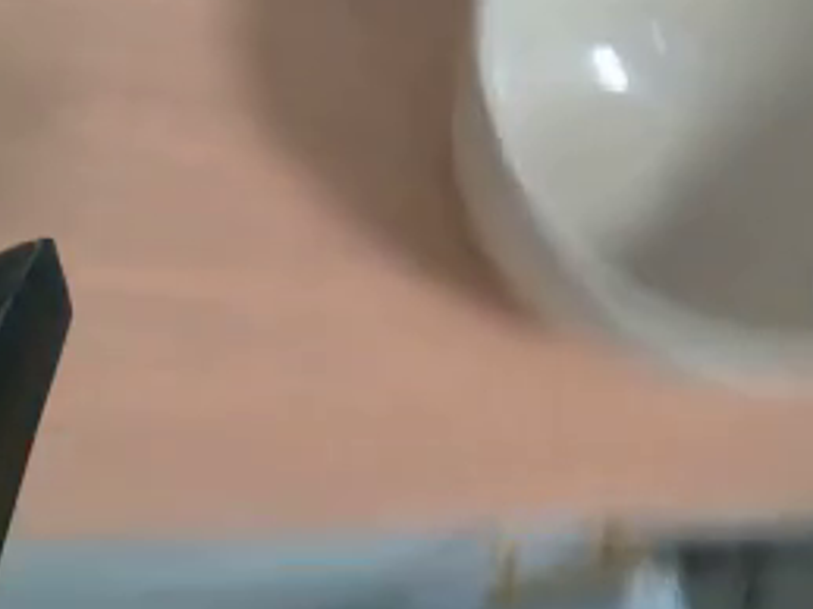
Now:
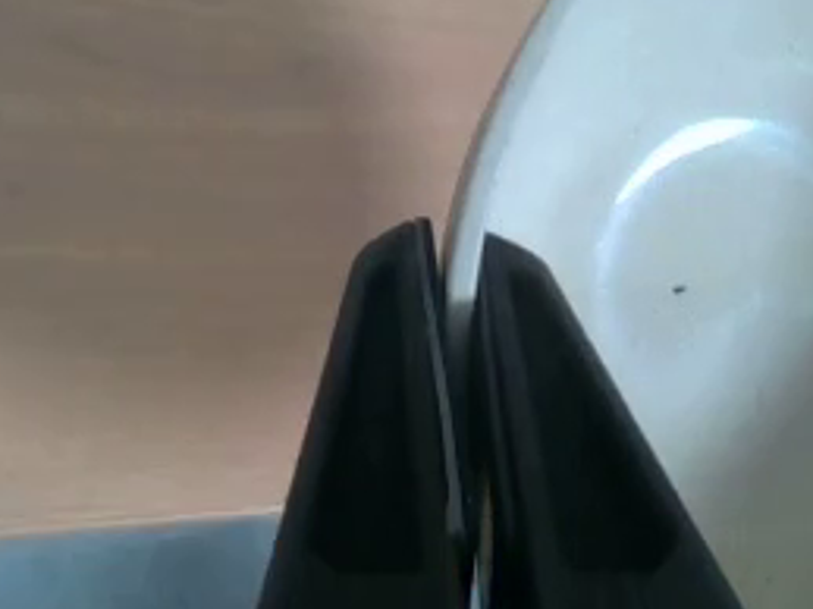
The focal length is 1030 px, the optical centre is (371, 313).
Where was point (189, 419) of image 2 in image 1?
[469, 433]
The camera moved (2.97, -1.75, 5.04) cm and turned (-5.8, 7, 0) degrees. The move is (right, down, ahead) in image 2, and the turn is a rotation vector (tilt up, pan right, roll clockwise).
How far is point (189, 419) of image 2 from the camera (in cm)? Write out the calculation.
In image 1: (469, 433)
Lens distortion: small
With the camera's turn undone = (469, 433) rotated by (5.8, -7, 0) degrees = (343, 328)
Shift in x = 343 − 189 = 154 px
Pixels from centre = 343 − 371 = -28 px
Depth = (focal length × move right − pixels from centre × move ahead) / shift = (1030 × 2.97 − (-28) × 5.04) / 154 = (3059.1 − (-141.12)) / 154 = 3200.22 / 154 = 20.8 cm
